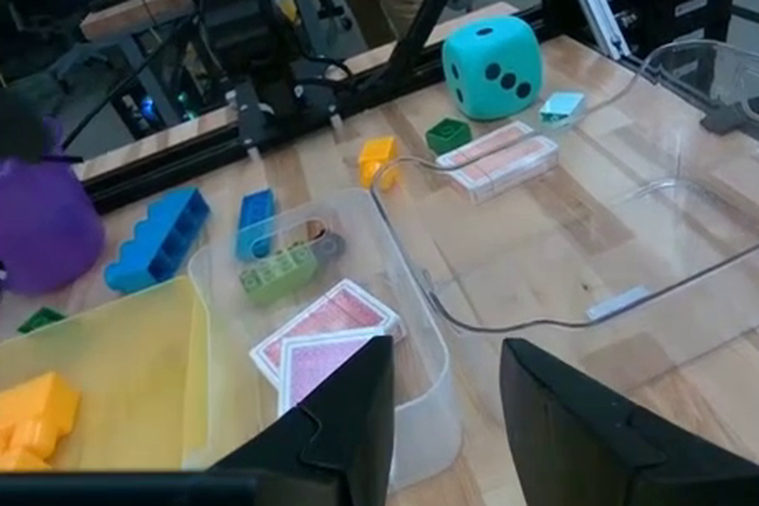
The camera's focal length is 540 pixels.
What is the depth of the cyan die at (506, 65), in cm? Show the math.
True size ≈ 10.0 cm
Edges: (445, 79), (541, 58)
Apparent size = √((541 - 445)² + (79 - 58)²) = 98 px
Depth = focal length × true size / apparent size = 540 × 10.0 / 98 = 55.1 cm
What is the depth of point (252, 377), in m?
0.386
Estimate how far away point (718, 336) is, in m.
0.307
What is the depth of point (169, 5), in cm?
166.4
